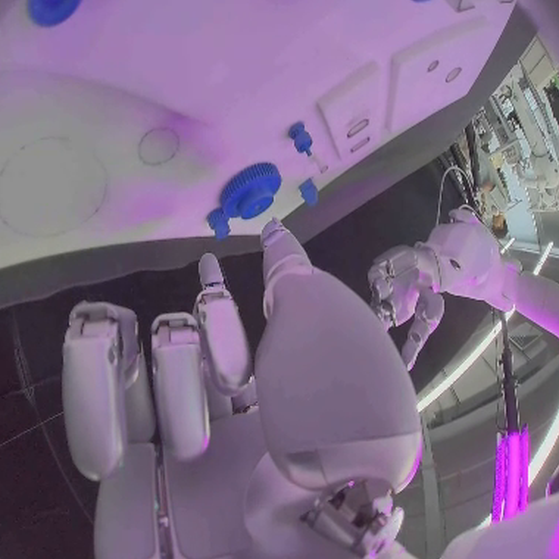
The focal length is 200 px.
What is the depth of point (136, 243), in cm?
15.4
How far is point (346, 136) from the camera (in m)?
0.15
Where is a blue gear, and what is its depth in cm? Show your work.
Location: (250, 191)
Endpoints: (224, 210), (279, 173)
Size in the image = √((279 - 224)² + (210 - 173)²) = 66 px
Physical size ≈ 5.6 cm
Distance from the camera = focal length × physical size / size in the image = 200 × 5.6 / 66 = 17.0 cm
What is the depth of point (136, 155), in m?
0.08
